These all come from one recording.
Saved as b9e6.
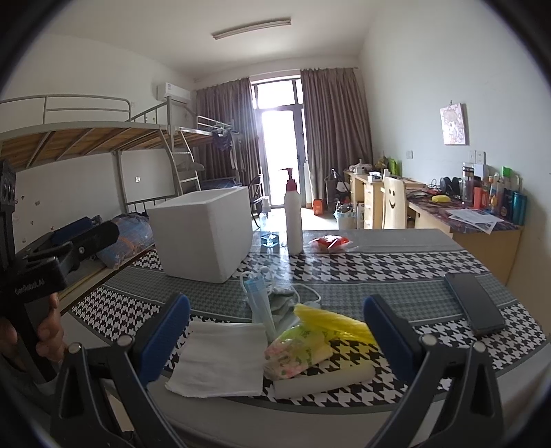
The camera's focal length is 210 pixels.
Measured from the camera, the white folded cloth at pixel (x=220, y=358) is 0.229 m away.
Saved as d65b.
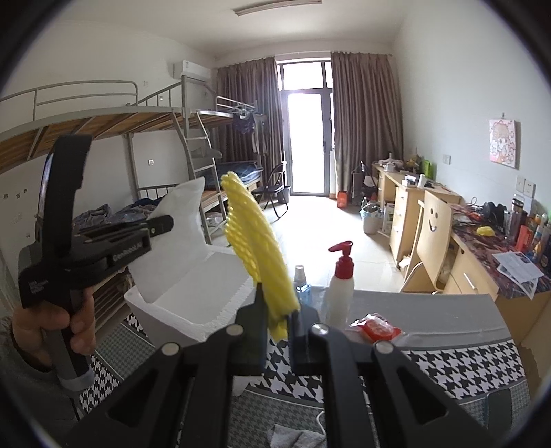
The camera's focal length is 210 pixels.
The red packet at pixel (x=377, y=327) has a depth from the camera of 0.335 m.
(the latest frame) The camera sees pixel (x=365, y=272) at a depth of 1.757 m.
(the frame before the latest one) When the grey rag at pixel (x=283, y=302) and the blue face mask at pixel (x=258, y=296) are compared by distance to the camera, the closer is the blue face mask.
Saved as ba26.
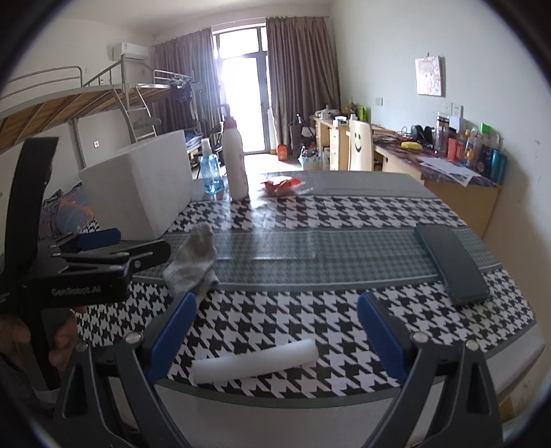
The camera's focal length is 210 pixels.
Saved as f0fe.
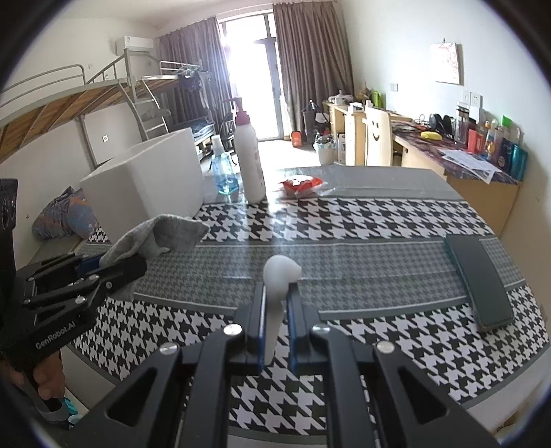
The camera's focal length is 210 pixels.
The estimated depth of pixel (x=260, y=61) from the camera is 2.811 m.
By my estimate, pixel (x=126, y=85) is 1.238 m from the camera.
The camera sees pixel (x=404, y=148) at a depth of 0.772 m.
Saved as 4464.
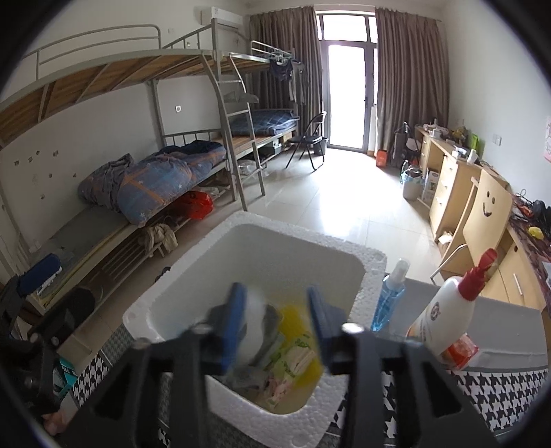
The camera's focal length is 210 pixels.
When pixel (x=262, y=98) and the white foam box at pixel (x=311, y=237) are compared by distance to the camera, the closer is the white foam box at pixel (x=311, y=237).
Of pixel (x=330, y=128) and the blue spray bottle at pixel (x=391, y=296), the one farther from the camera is pixel (x=330, y=128).
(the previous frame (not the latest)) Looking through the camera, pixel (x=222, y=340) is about 0.066 m away.
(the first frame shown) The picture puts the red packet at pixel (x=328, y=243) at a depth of 0.499 m.
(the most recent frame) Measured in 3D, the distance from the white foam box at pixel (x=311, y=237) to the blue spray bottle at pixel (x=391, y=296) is 0.136 m.
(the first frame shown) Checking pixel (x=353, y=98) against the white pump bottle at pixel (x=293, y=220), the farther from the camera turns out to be pixel (x=353, y=98).
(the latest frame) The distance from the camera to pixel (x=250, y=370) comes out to 0.195 m.
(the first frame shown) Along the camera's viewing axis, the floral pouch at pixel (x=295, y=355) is 0.202 m out.
